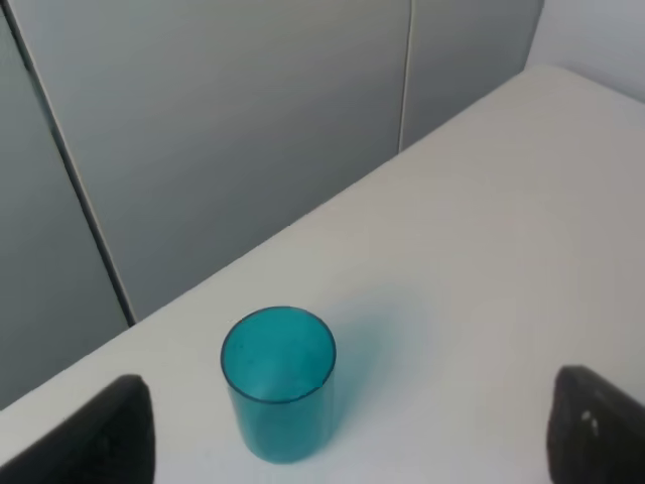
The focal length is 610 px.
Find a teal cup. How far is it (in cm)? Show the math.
Location: (278, 353)
Endpoints: (278, 307), (278, 462)
Size in the image = 462 − 307 = 155 px
Actual size ≈ 9.7 cm
Depth = focal length × actual size / size in the image = 610 × 9.7 / 155 = 38.2 cm
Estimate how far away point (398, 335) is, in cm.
47.2
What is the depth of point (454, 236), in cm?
55.6
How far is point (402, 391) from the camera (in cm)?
43.6
